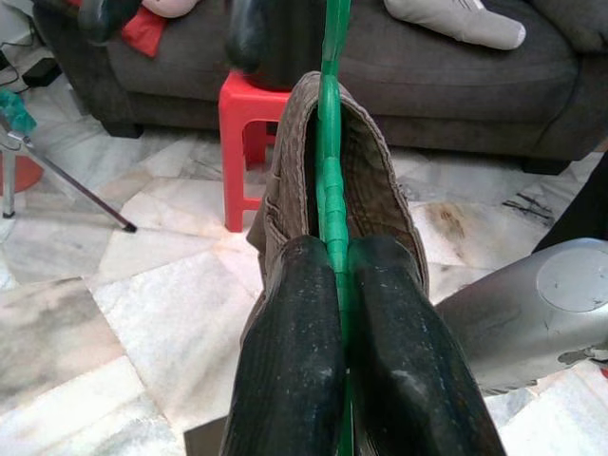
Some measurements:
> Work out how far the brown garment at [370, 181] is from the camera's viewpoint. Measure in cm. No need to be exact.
Roughly 15 centimetres from the viewpoint.
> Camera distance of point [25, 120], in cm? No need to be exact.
Around 116 centimetres.
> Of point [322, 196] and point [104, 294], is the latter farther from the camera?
yes
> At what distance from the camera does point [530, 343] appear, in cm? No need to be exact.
Its depth is about 30 centimetres.
